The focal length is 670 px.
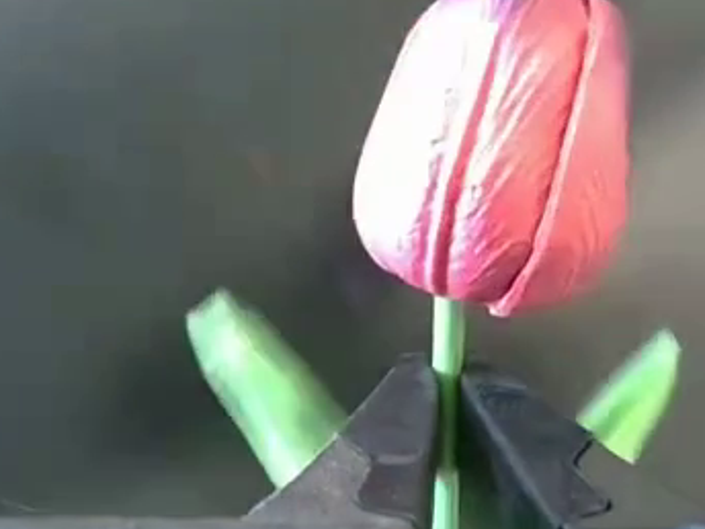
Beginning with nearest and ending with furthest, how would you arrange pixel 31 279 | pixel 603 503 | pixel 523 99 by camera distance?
pixel 603 503 → pixel 523 99 → pixel 31 279

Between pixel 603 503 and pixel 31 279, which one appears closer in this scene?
pixel 603 503

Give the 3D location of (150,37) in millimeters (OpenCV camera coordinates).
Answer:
(-46, -52, 155)

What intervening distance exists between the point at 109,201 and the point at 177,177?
0.016 metres

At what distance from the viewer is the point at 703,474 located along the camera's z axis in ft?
0.539

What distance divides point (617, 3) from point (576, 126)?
3.91 inches

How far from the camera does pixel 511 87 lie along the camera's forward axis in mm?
83

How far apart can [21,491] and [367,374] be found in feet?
0.268

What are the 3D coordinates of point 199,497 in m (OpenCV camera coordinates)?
(-0.035, 0.054, 0.154)

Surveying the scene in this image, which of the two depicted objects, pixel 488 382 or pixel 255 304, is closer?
pixel 488 382

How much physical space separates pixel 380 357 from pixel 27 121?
97mm

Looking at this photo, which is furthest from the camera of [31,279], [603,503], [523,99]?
[31,279]

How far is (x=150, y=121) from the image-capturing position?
0.509ft

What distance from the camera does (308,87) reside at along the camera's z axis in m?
0.158

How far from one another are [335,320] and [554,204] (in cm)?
8.1

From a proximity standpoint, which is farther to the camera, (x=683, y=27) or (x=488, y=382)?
(x=683, y=27)

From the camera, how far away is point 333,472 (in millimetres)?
66

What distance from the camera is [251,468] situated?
155 mm

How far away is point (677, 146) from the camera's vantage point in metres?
0.165

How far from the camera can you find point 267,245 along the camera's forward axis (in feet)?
0.513

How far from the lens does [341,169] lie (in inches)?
6.21

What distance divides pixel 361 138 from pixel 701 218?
0.089 meters

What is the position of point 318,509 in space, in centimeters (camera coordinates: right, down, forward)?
(-0.3, 2.2, 5.9)
